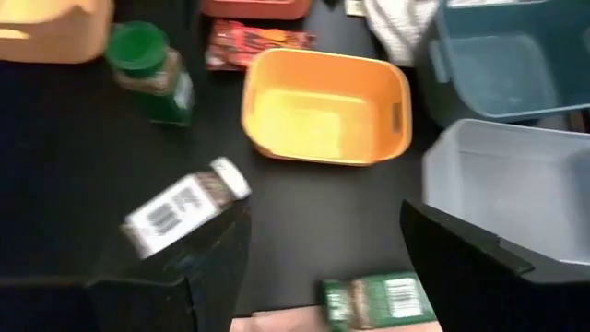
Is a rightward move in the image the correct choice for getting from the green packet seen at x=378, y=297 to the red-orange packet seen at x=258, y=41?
No.
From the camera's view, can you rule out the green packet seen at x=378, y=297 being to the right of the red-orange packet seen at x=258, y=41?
No.
